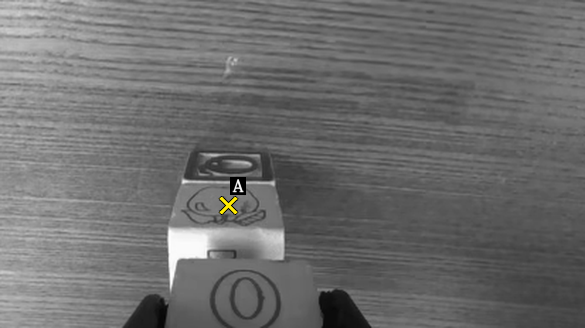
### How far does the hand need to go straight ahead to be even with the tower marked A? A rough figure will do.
39 millimetres.

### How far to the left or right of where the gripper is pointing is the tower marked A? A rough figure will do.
Left by 4 millimetres.

